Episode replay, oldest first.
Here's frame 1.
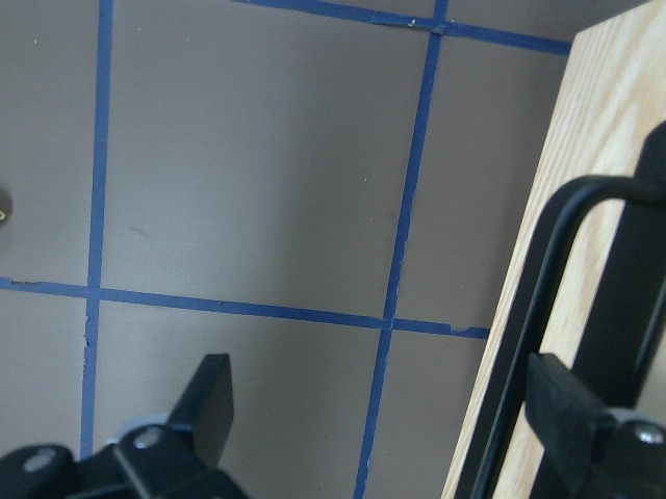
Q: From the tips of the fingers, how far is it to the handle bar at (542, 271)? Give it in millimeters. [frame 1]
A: Around 59 millimeters to the handle bar at (542, 271).
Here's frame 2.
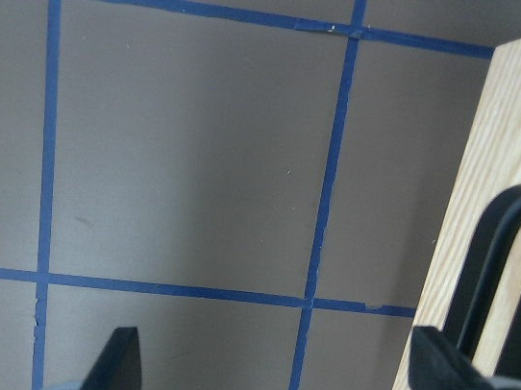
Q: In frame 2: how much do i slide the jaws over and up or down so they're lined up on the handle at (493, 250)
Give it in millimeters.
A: Slide 80 millimeters to the right and 29 millimeters up.
